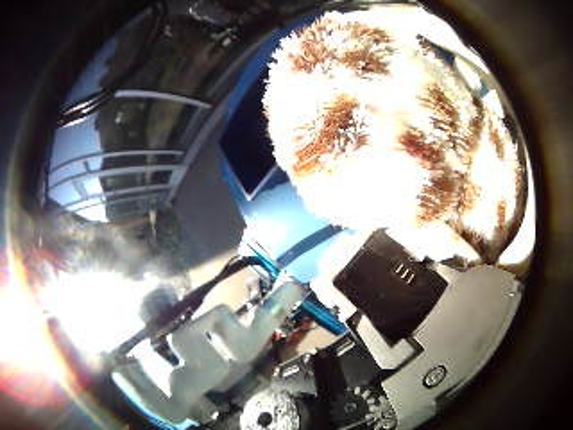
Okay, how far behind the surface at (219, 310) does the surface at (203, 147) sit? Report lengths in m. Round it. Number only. 1.6
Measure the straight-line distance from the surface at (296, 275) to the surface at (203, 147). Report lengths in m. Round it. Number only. 2.4
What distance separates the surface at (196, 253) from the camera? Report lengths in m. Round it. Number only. 2.9
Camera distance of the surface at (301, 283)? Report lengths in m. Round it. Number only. 0.5
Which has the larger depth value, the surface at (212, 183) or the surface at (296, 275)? surface at (212, 183)
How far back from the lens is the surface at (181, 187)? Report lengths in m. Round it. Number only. 2.7
